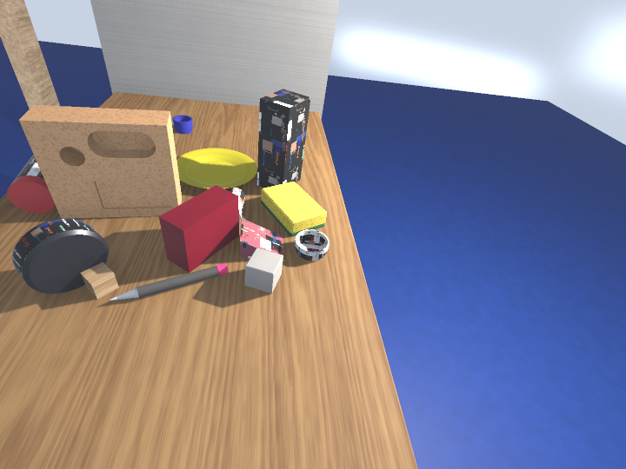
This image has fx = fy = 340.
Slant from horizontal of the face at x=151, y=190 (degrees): 90
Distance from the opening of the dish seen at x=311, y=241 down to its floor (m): 0.02
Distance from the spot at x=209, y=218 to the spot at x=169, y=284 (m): 0.10
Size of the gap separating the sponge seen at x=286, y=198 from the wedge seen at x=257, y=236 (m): 0.01
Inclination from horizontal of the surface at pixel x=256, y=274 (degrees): 89
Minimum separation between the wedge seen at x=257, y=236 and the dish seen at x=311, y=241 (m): 0.02
